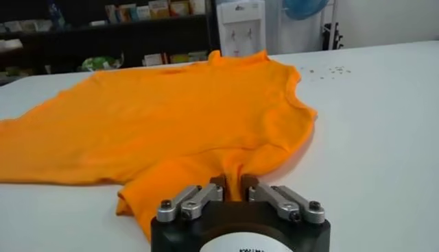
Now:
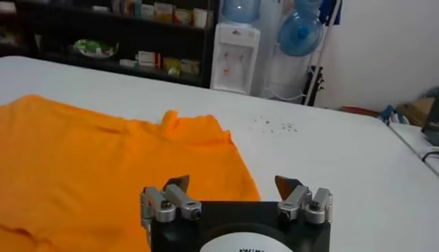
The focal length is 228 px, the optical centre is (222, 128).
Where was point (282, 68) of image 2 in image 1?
[294, 35]
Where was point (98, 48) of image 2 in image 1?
[105, 63]
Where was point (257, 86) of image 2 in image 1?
hidden
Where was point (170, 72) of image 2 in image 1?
hidden
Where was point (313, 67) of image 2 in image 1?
[328, 25]
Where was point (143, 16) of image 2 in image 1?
[140, 18]
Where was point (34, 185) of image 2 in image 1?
[75, 182]
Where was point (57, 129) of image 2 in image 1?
[84, 125]
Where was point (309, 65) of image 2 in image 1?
[322, 24]
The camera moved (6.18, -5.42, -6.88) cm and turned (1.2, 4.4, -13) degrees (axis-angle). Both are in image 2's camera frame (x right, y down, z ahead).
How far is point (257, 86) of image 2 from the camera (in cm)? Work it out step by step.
Match in image 1: hidden, so can't triangulate
Estimated depth ≈ 198.4 cm
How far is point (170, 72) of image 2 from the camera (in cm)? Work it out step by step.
Match in image 1: hidden, so can't triangulate
Estimated depth ≈ 177.0 cm
